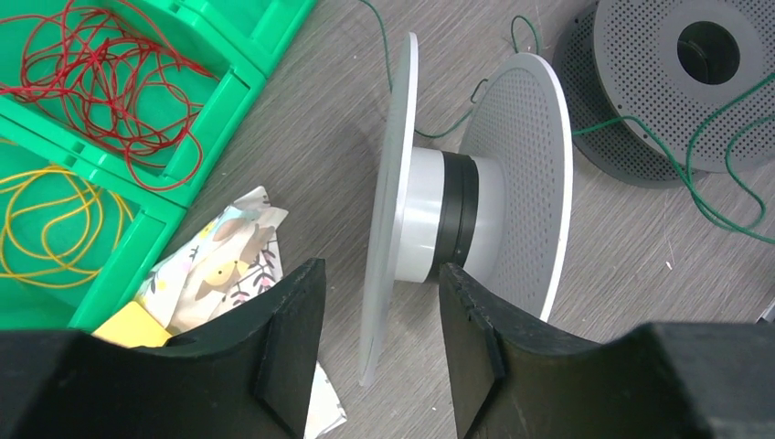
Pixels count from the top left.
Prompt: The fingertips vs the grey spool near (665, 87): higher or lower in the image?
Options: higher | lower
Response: lower

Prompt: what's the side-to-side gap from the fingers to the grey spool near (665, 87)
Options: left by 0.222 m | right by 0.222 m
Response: right by 0.222 m

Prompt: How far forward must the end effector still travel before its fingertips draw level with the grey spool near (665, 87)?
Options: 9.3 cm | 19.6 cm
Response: 19.6 cm

